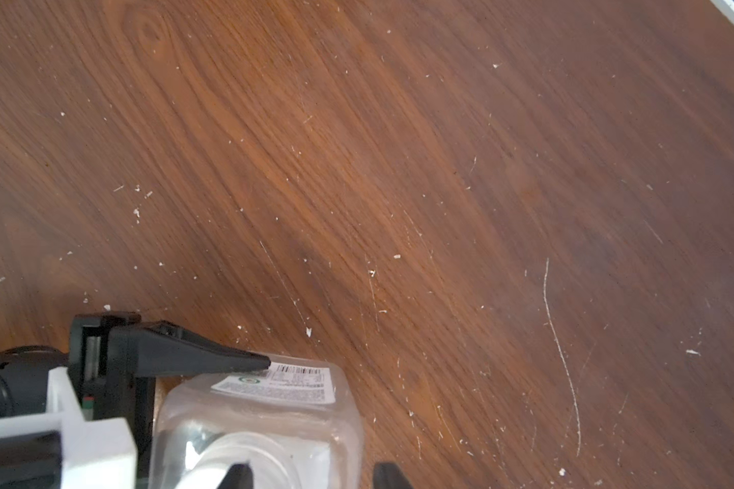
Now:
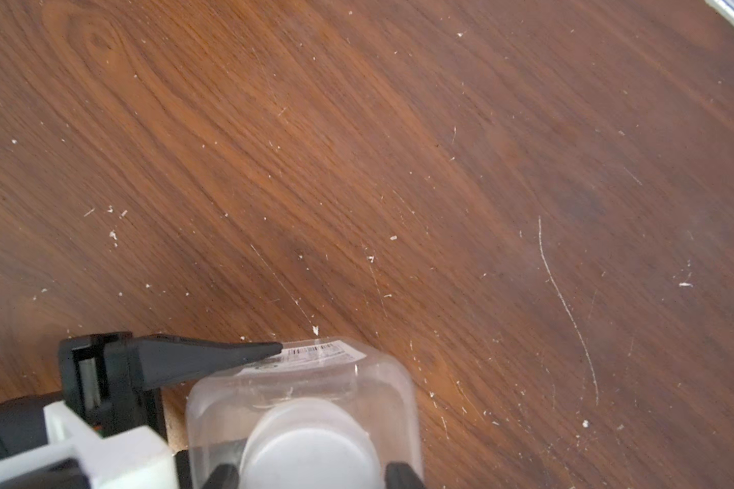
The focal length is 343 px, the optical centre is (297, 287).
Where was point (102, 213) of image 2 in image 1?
[129, 191]
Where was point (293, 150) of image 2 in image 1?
[313, 158]
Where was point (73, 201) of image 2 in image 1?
[105, 176]
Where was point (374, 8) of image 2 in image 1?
[414, 30]
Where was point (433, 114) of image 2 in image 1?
[456, 142]
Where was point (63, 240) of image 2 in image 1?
[91, 210]
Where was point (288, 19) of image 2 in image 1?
[327, 31]
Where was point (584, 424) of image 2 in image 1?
[561, 472]
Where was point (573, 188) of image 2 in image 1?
[589, 236]
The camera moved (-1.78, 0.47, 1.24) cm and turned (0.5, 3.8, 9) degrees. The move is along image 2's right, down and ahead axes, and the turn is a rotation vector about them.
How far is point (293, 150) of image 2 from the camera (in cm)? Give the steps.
In image 1: (313, 158)
Lens distortion: small, but non-square pixels can throw off triangulation
Depth by eye ~ 27.2 cm
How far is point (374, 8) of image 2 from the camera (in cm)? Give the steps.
In image 1: (414, 30)
Lens distortion: small, but non-square pixels can throw off triangulation
Depth by eye ~ 29.0 cm
